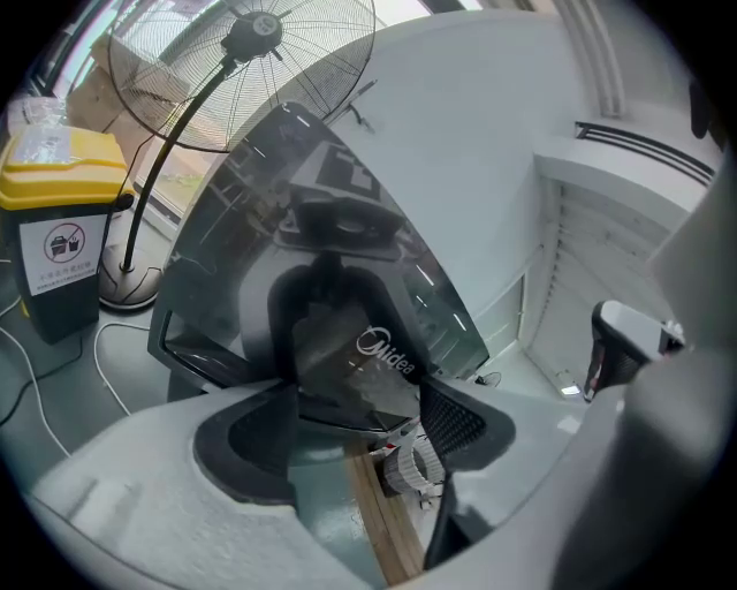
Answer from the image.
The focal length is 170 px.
Am I right that point 457,168 is closer to the camera than point 468,303, or not? (Y/N)
Answer: Y
Under 3 m from the camera, point 488,281? (Y/N)
Answer: Y
Depth to point 501,158, please.
Answer: About 0.819 m.
Camera-to-point 443,240 range?
Answer: About 1.081 m.
Which of point 438,237 and point 460,264 is at the front, depth-wise?
Answer: Point 438,237, I think.
Taking depth into account, what's the distance between point 468,303 and point 460,264?
Answer: Roughly 0.567 m.
